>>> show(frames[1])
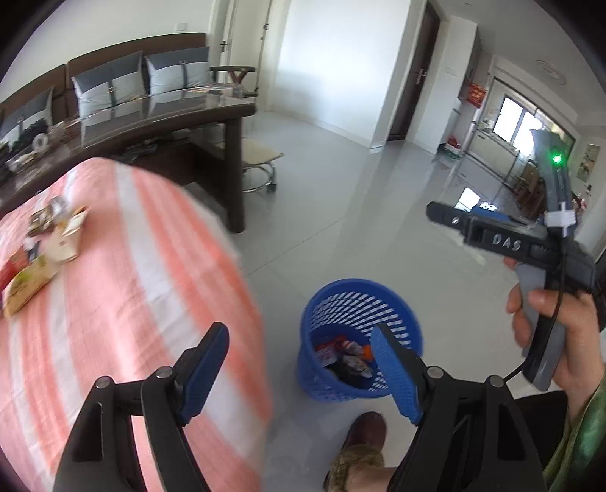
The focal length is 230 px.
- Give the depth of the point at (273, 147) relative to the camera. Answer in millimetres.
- ~1549 mm
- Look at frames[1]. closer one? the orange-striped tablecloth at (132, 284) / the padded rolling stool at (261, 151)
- The orange-striped tablecloth
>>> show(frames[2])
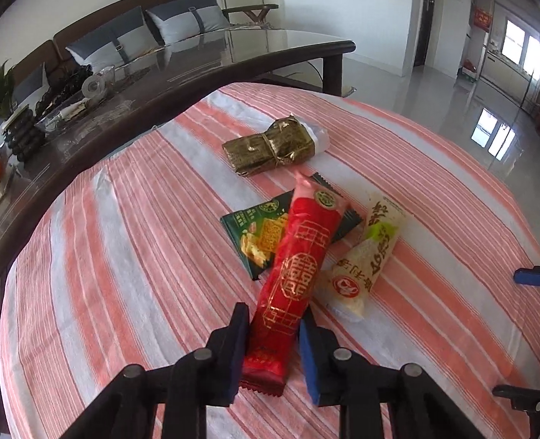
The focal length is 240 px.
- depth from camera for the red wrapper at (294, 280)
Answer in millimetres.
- ~113 mm
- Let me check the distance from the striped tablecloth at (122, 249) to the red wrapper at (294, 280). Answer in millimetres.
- ~148 mm
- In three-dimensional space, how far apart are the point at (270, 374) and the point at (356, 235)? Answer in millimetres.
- ~112 mm
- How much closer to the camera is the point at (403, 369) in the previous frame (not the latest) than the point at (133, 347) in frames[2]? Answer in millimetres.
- 49 mm
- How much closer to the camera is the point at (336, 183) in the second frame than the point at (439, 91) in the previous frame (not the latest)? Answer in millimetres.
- 1786 mm
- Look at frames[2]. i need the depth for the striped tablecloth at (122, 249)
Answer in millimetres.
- ~169 mm
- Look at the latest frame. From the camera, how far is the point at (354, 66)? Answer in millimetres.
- ~1742 mm
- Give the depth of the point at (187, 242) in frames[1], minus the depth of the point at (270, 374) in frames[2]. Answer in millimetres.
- 92 mm
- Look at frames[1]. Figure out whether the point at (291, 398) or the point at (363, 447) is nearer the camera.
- The point at (363, 447)
